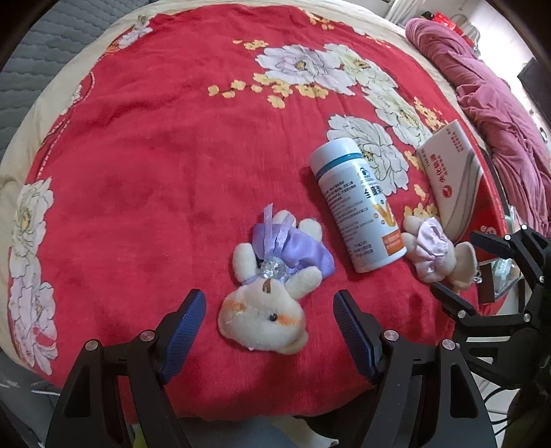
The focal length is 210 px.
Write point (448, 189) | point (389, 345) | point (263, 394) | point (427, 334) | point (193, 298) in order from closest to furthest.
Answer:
point (389, 345)
point (193, 298)
point (263, 394)
point (427, 334)
point (448, 189)

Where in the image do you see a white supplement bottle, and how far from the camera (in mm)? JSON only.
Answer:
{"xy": [358, 206], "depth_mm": 148}

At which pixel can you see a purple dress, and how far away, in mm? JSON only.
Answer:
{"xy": [308, 251], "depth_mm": 141}

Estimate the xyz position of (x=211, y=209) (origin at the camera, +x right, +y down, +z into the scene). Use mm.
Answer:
(-46, -20, 158)

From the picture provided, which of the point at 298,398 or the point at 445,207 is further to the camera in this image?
the point at 445,207

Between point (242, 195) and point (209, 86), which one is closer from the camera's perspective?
point (242, 195)

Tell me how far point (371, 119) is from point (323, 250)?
19.9 cm

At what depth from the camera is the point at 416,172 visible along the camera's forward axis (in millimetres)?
216

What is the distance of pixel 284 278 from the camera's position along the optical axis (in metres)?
0.133

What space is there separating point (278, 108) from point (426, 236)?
20.5cm

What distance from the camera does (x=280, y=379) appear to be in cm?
12.9

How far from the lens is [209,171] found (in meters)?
0.166

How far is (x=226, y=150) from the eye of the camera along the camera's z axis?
17.4 centimetres

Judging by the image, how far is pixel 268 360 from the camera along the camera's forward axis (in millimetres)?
132

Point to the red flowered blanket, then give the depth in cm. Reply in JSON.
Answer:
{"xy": [155, 155], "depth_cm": 16.0}

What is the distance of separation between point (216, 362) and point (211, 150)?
0.169 metres

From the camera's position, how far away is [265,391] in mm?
125

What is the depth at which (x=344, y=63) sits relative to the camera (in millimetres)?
273

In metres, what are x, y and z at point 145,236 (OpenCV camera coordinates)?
(-0.096, 0.001, 0.142)

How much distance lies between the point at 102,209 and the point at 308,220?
6.92 inches
